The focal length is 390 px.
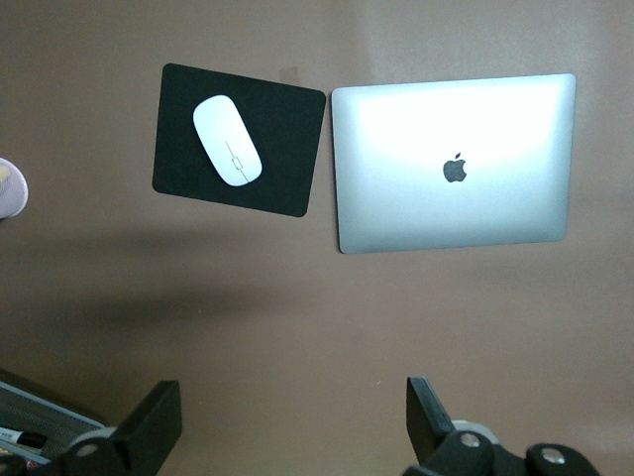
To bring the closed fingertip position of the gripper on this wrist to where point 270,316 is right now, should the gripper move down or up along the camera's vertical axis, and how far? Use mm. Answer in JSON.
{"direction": "down", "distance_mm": 42}

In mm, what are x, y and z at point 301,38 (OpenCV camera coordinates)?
(-23, -248, 465)

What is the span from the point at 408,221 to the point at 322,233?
0.377 feet

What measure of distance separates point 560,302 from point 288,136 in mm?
440

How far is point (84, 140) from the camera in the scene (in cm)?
48.9

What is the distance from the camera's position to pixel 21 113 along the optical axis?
0.482 m

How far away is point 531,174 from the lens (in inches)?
19.43

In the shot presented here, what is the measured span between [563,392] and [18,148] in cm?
82.9

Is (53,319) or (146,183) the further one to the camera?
(53,319)

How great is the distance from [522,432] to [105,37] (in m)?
0.794

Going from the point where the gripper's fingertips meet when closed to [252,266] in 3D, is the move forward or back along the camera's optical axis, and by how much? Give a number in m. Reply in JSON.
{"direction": "forward", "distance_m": 0.360}

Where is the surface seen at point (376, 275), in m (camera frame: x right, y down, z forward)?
(0.078, 0.045, 0.527)

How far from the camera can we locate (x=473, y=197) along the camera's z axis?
1.639 ft

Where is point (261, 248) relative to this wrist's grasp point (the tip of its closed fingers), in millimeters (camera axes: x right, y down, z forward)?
(-69, -54, 355)

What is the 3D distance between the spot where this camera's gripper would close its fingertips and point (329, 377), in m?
0.419

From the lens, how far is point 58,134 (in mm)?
488

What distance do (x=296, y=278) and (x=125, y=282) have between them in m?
0.238

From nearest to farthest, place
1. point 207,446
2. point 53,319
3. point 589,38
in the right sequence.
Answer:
point 589,38 < point 53,319 < point 207,446

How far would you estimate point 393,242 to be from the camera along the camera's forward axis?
51.3cm

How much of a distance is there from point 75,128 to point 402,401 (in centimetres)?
58.4

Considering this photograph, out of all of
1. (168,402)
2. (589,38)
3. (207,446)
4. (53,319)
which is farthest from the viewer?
(207,446)

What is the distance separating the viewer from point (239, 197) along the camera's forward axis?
504mm

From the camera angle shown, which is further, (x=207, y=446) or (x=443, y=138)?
(x=207, y=446)

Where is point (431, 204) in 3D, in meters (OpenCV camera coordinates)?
(0.145, -0.049, 0.501)

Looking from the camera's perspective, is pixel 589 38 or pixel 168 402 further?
pixel 589 38

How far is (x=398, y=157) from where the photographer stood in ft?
1.602

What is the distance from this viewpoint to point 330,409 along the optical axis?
572 mm
